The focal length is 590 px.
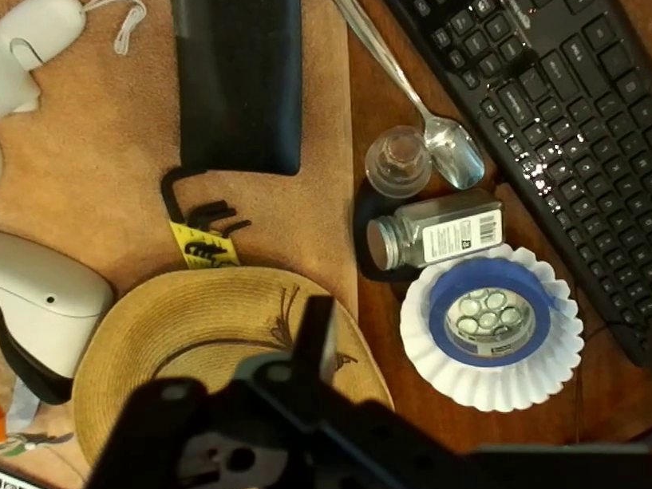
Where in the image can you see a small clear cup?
[395,160]

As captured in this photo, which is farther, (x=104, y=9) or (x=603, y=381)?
(x=603, y=381)

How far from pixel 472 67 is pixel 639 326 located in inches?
10.85

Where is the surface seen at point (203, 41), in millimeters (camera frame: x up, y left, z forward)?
(160, 95, 475)

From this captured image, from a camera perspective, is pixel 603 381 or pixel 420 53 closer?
pixel 420 53

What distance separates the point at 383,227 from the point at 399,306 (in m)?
0.132

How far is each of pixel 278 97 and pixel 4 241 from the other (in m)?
0.307

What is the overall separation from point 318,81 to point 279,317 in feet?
0.715

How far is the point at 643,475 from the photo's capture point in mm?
85

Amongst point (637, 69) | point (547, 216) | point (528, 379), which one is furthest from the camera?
point (528, 379)

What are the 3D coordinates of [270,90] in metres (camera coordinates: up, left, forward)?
(0.123, 0.044, 0.476)

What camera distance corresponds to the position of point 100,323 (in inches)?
22.40

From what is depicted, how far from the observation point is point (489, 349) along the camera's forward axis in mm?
531

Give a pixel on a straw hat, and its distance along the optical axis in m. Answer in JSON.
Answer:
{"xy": [207, 292], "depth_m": 0.542}

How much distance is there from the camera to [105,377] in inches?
22.53

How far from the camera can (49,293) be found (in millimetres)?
536

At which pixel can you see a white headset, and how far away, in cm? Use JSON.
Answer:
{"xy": [15, 271], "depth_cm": 54.3}

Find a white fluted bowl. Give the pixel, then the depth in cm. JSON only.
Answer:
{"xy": [491, 392], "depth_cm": 53.8}

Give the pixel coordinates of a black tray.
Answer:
[367, 244]

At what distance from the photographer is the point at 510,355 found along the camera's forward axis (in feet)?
1.724

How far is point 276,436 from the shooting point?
113 millimetres

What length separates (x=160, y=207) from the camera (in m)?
0.562

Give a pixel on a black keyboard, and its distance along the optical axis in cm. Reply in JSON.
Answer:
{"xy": [583, 125], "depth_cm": 44.3}
